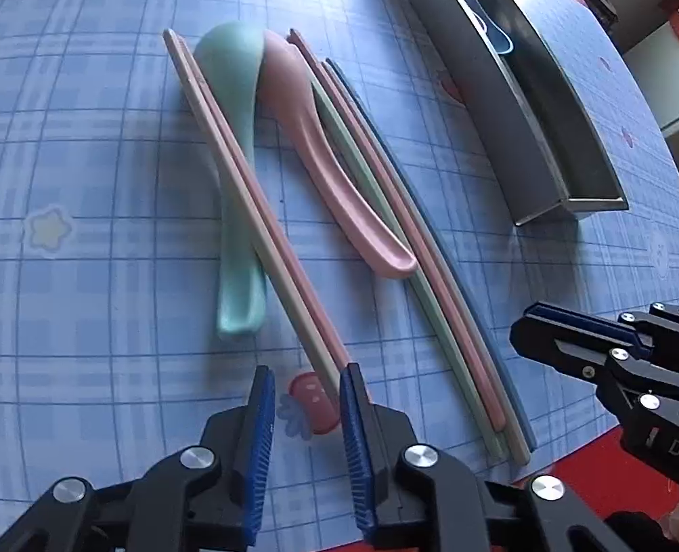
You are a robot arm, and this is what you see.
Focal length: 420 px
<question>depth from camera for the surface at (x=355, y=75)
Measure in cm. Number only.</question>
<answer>20.9</answer>
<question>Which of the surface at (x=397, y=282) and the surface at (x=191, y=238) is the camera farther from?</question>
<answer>surface at (x=397, y=282)</answer>
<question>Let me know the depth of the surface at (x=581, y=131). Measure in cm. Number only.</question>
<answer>24.8</answer>
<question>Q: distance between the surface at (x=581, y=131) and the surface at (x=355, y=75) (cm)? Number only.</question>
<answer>16.9</answer>
